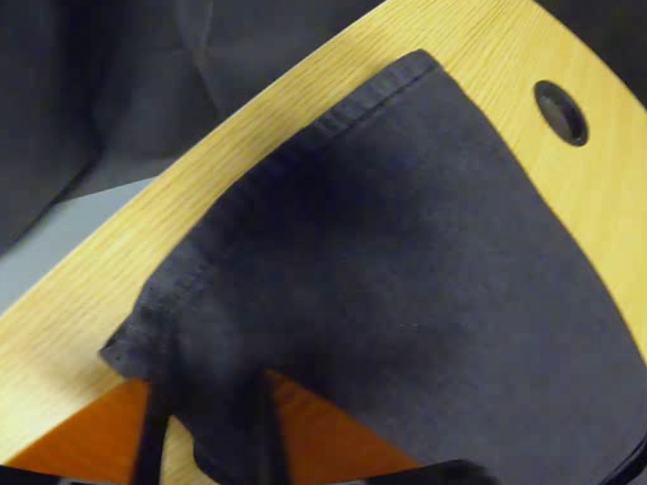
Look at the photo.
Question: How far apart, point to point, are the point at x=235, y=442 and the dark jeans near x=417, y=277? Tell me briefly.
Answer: 0.096 metres or so.

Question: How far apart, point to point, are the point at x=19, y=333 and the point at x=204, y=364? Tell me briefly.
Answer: 0.070 metres or so.

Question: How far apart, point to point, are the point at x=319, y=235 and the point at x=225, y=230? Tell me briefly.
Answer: 0.034 metres or so.

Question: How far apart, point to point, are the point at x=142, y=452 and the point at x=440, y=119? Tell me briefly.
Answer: 0.180 metres or so.

